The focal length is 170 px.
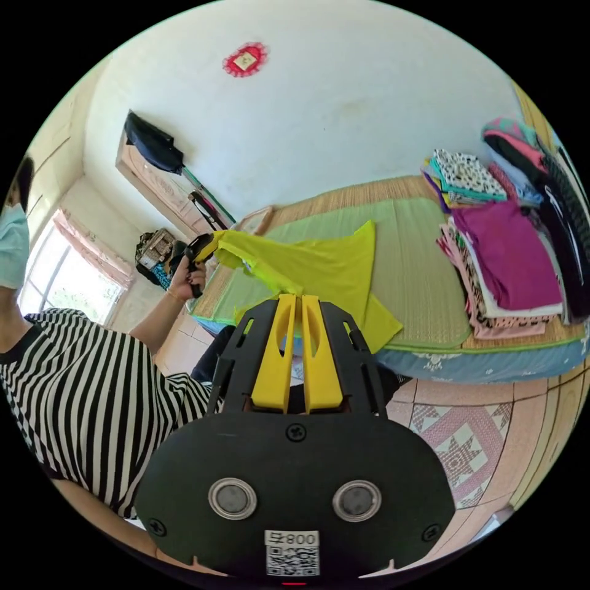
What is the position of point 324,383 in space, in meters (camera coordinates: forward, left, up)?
(0.065, -0.013, -0.034)

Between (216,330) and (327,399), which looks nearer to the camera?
(327,399)

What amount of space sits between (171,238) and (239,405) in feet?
8.894

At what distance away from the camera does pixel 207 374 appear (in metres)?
0.501

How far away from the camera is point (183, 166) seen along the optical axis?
102.6cm

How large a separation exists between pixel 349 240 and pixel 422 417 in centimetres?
90.7

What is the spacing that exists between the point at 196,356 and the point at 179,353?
52.3cm

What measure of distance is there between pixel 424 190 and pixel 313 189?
0.697m

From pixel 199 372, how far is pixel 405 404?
3.065 feet

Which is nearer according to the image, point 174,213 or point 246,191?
point 246,191

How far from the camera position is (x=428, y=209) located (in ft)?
1.754

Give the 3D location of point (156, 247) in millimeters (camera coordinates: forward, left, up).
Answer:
(1813, 1837, 696)

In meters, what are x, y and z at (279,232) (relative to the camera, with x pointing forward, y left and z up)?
(1.024, 0.083, 0.424)

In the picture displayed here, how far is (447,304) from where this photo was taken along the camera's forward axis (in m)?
0.353

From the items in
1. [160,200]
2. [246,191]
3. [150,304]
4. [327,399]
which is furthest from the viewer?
[150,304]

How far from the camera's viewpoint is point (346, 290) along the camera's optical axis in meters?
0.544

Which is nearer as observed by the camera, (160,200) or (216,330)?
(216,330)

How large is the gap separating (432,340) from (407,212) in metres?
0.550

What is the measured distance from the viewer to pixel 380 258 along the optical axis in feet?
1.808

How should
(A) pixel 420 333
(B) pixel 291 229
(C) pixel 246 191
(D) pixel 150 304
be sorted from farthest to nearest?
(D) pixel 150 304 > (C) pixel 246 191 > (B) pixel 291 229 > (A) pixel 420 333

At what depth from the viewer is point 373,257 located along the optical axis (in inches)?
22.08

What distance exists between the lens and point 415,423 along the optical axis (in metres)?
0.572

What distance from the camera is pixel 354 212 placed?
755mm
